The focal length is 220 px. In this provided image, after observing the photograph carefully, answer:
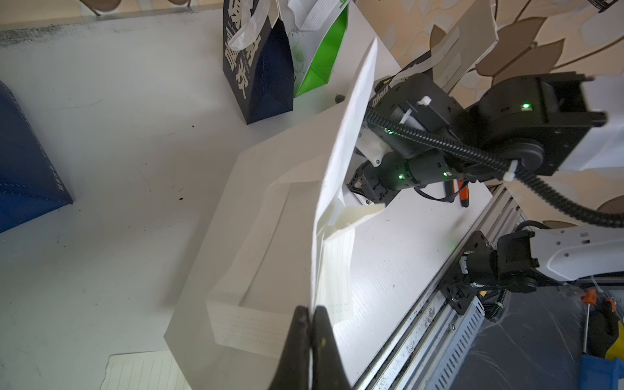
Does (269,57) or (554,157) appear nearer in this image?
(554,157)

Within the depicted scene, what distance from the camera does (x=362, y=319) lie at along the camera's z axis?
0.366 metres

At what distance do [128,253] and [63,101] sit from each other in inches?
9.29

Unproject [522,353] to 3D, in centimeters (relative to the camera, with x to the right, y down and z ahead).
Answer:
(44.1, 31.1, 45.3)

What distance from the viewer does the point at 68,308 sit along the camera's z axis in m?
0.253

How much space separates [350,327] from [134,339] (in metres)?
0.295

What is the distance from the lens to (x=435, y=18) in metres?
0.592

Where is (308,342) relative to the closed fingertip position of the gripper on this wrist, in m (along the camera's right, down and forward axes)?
(-0.001, -0.003, -0.020)

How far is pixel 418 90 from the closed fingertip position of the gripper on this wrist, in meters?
0.217

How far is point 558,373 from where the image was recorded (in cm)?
46.9

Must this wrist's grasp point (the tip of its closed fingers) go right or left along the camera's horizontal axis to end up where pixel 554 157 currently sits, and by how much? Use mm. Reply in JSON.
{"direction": "right", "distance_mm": 211}

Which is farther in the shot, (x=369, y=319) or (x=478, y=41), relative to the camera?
(x=369, y=319)

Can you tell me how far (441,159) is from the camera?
0.252 m

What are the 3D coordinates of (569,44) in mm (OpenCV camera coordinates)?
(528, -287, 444)

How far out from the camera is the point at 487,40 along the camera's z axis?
0.263m

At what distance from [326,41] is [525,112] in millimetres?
320

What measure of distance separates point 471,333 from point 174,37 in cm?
78.3

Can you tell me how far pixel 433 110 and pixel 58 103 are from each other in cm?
49.6

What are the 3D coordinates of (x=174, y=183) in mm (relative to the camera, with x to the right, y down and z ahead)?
(-208, -16, 332)

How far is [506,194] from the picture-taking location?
0.625 metres

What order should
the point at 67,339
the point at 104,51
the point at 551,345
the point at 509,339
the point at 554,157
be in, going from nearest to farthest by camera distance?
1. the point at 554,157
2. the point at 67,339
3. the point at 104,51
4. the point at 509,339
5. the point at 551,345

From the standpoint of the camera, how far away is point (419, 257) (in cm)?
44.6

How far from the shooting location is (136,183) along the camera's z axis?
0.315 metres

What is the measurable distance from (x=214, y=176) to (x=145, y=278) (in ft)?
0.525

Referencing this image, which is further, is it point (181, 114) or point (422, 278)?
point (422, 278)

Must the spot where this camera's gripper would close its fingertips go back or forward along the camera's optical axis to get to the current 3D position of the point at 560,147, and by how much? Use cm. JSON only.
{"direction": "forward", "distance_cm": 8.6}

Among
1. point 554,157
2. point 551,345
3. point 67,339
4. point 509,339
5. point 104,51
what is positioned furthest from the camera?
point 551,345
